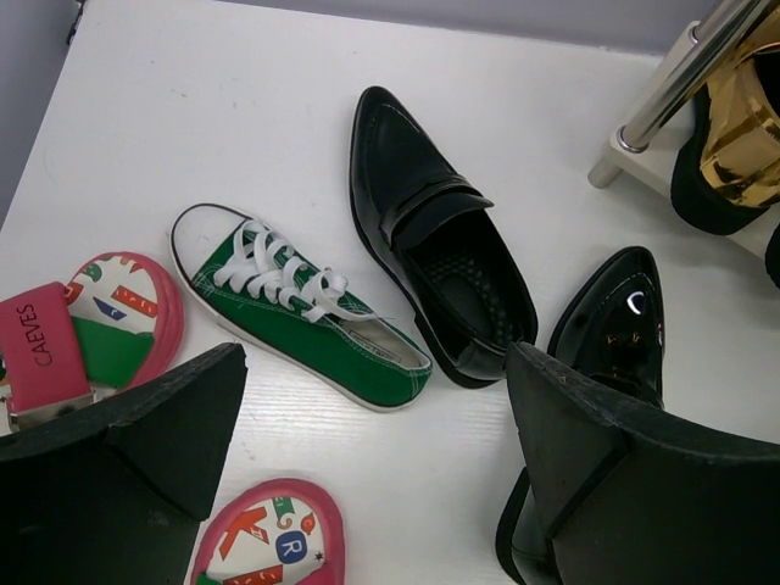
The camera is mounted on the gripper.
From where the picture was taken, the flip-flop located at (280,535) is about 0.344 meters away.
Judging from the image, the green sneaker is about 0.254 meters long.
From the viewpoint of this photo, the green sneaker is 0.369 meters away.
